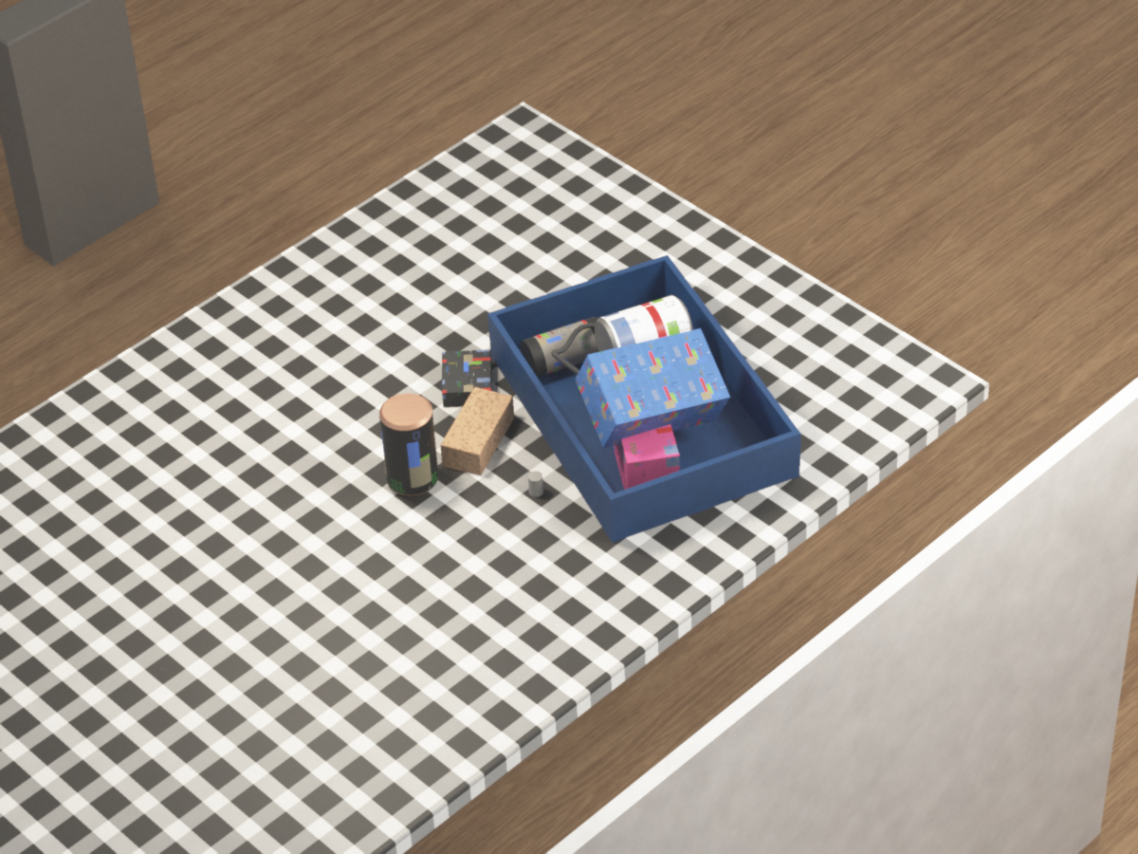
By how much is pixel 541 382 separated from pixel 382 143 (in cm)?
163.4

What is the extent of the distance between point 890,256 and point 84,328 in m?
1.395

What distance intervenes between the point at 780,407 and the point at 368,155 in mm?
1845

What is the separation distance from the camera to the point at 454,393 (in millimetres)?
3750

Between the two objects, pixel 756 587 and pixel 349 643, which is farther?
pixel 756 587

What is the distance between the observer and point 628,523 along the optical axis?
11.722 ft

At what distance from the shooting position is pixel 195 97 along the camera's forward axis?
17.879 feet

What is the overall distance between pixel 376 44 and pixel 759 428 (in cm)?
206.8

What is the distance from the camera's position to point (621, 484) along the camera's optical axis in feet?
11.980

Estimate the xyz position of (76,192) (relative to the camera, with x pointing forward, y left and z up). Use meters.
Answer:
(5.057, 0.856, 0.408)

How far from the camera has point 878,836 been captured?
11.730ft

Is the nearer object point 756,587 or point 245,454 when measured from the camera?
point 245,454

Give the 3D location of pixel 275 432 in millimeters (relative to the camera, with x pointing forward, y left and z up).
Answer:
(3747, 378, -7)

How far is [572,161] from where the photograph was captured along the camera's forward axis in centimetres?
412.3

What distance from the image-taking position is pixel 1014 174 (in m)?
5.200

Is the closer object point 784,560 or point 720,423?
point 720,423

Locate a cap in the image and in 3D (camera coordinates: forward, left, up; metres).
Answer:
[535,484], at (3.629, 0.042, -0.072)

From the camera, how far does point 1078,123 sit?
5297 millimetres
